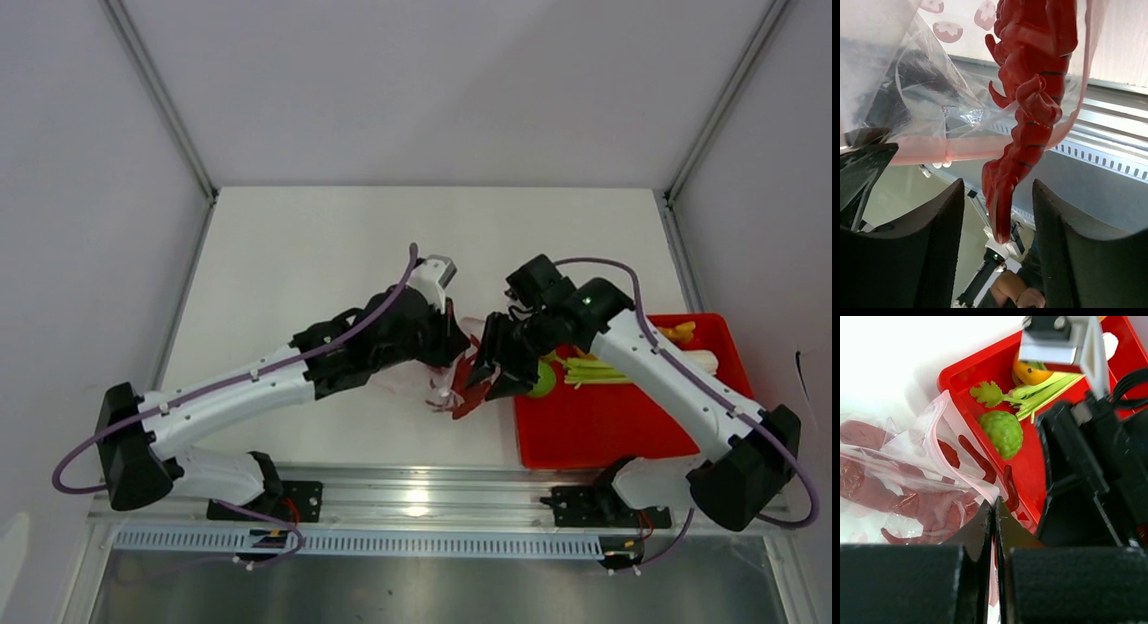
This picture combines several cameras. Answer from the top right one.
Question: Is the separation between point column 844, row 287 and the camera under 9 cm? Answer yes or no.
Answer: Yes

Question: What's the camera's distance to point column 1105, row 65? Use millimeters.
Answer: Approximately 266 mm

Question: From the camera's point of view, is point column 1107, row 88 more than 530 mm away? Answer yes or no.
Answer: No

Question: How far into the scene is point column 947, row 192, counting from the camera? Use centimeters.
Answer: Approximately 12.5 cm

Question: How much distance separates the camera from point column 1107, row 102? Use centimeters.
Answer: Approximately 29.7 cm

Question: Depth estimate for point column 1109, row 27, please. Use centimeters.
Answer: Approximately 23.6 cm

